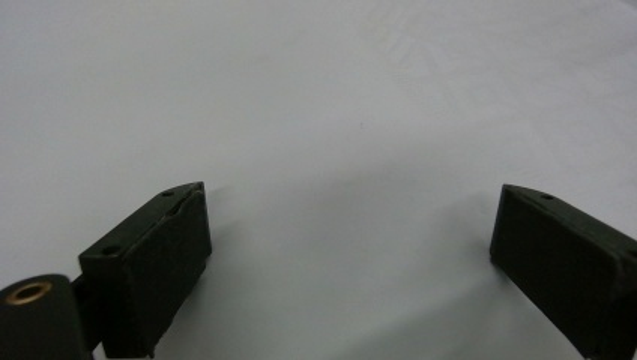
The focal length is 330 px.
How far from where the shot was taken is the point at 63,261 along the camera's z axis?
101 mm

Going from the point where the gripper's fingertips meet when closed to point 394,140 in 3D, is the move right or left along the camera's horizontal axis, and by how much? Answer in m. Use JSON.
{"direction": "right", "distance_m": 0.018}

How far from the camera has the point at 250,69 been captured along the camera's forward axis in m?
0.139

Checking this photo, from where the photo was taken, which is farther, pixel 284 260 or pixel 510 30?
pixel 510 30

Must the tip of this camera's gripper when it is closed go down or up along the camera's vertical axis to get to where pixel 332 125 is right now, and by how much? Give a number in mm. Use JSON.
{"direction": "up", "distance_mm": 27}

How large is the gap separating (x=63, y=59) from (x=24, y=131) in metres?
0.039

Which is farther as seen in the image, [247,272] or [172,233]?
[247,272]

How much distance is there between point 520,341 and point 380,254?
0.044 metres

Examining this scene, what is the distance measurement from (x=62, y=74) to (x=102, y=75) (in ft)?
0.059

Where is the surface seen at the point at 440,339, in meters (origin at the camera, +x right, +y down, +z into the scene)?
(0.034, 0.044, 0.089)

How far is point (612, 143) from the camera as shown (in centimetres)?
11.9

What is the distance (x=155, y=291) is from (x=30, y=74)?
0.446 feet

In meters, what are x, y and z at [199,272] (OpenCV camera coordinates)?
(-0.032, 0.025, 0.088)

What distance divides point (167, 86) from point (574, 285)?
0.146m

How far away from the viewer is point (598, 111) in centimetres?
12.6

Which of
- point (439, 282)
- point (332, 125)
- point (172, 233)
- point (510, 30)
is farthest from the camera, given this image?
point (510, 30)

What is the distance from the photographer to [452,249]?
0.101m

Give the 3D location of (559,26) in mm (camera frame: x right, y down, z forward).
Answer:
(113, -71, 150)

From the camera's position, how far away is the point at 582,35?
147 millimetres

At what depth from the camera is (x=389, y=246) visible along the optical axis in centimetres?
10.2

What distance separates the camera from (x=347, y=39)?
0.482 ft

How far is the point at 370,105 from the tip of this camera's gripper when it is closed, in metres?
0.041

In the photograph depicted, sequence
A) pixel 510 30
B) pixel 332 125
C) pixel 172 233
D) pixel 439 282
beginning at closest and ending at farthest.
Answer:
pixel 172 233 < pixel 439 282 < pixel 332 125 < pixel 510 30

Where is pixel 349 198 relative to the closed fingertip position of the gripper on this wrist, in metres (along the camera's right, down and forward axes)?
(0.000, 0.000, -0.003)

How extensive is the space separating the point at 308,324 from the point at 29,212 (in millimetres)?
101

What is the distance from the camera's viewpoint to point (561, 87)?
132 mm

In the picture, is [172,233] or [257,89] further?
[257,89]
